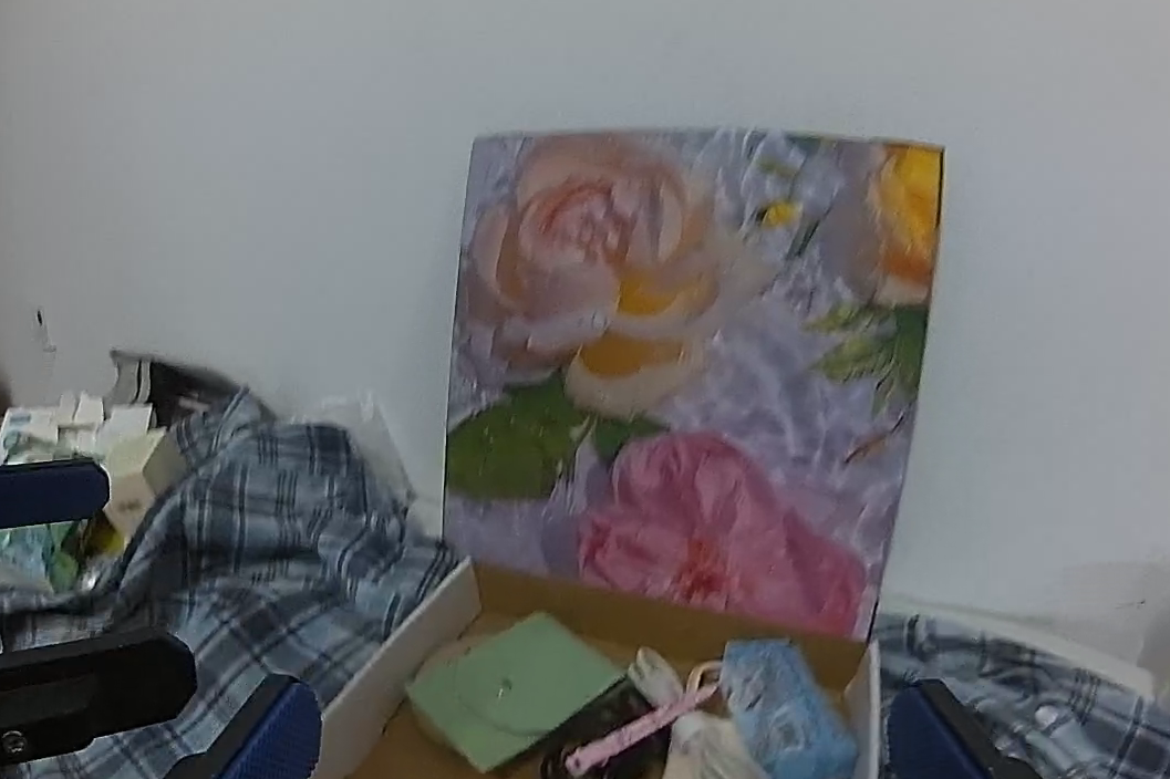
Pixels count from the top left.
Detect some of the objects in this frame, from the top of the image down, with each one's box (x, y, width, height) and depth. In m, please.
- floral box lid: [445, 131, 498, 505]; 0.383 m
- green pouch: [407, 613, 216, 158]; 0.320 m
- pink hair clip: [565, 650, 156, 127]; 0.335 m

